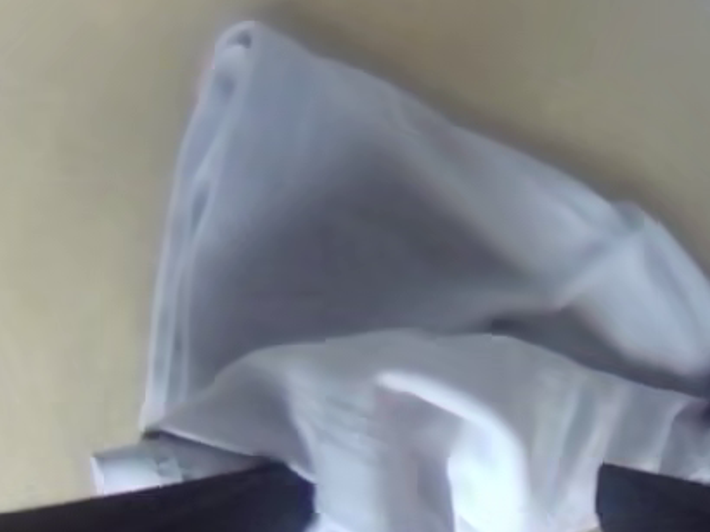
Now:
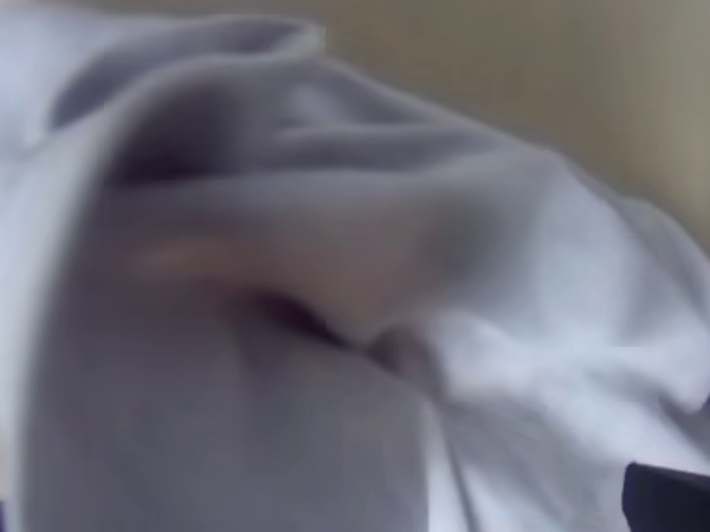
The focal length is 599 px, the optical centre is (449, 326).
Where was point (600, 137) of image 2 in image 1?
[605, 152]
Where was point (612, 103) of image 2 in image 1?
[615, 124]
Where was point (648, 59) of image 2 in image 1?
[645, 86]
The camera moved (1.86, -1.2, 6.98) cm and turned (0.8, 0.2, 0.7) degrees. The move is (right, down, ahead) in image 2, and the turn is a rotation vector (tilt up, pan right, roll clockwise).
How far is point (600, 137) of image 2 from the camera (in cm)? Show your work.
In image 1: (605, 152)
Lens distortion: too large to triangulate
Estimated depth ≈ 21.7 cm
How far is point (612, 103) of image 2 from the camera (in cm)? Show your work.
In image 1: (615, 124)
Lens distortion: too large to triangulate
Estimated depth ≈ 22.4 cm
